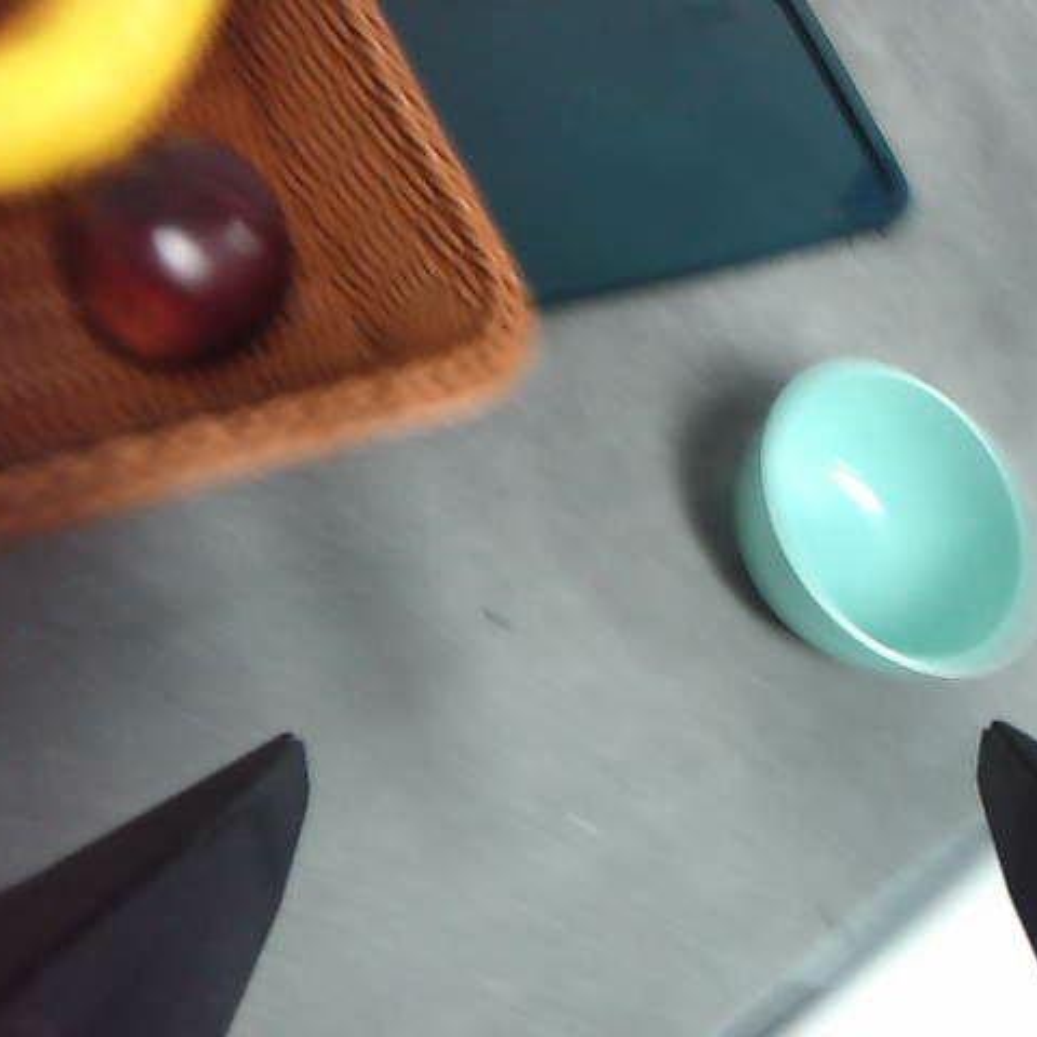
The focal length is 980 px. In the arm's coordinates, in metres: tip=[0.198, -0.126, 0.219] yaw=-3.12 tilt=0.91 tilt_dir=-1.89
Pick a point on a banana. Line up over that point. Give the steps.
Banana: at (52, 91)
Where the gripper would land: (386, 918)
Gap right in the image ~ -0.130 m
Gap up in the image ~ 0.209 m
Image right, in the arm's axes = (cos(yaw), sin(yaw)) = (cos(-3.12), sin(-3.12)) = (-1.000, -0.022)
Image up, in the arm's axes = (-sin(yaw), cos(yaw)) = (0.022, -1.000)
Move = gap right * image right + gap up * image up = -0.130 * (-1.000, -0.022) + 0.209 * (0.022, -1.000) = (0.135, -0.206) m
Goal = tip + move = (0.198, -0.126) + (0.135, -0.206) = (0.333, -0.332) m
Distance to move = sqrt(0.135**2 + (-0.206)**2) = 0.246 m
Lined up to begin with (within 0.02 m)? 0.246 >= 0.02, so no
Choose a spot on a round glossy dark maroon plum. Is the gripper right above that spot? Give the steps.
Round glossy dark maroon plum: at (178, 249)
Where the gripper would land: (386, 918)
Gap right in the image ~ -0.087 m
Gap up in the image ~ 0.157 m
Image right, in the arm's axes = (cos(yaw), sin(yaw)) = (cos(-3.12), sin(-3.12)) = (-1.000, -0.022)
Image up, in the arm's axes = (-sin(yaw), cos(yaw)) = (0.022, -1.000)
Move = gap right * image right + gap up * image up = -0.087 * (-1.000, -0.022) + 0.157 * (0.022, -1.000) = (0.090, -0.155) m
Goal = tip + move = (0.198, -0.126) + (0.090, -0.155) = (0.288, -0.281) m
Distance to move = sqrt(0.090**2 + (-0.155)**2) = 0.179 m
Lined up (within 0.02 m)? 0.179 >= 0.02, so no
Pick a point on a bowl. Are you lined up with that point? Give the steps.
Bowl: at (882, 513)
Where the gripper would land: (386, 918)
Gap right in the image ~ 0.191 m
Gap up in the image ~ 0.168 m
Image right, in the arm's axes = (cos(yaw), sin(yaw)) = (cos(-3.12), sin(-3.12)) = (-1.000, -0.022)
Image up, in the arm's axes = (-sin(yaw), cos(yaw)) = (0.022, -1.000)
Move = gap right * image right + gap up * image up = 0.191 * (-1.000, -0.022) + 0.168 * (0.022, -1.000) = (-0.187, -0.172) m
Goal = tip + move = (0.198, -0.126) + (-0.187, -0.172) = (0.011, -0.298) m
Distance to move = sqrt((-0.187)**2 + (-0.172)**2) = 0.254 m
Lined up (within 0.02 m)? 0.254 >= 0.02, so no
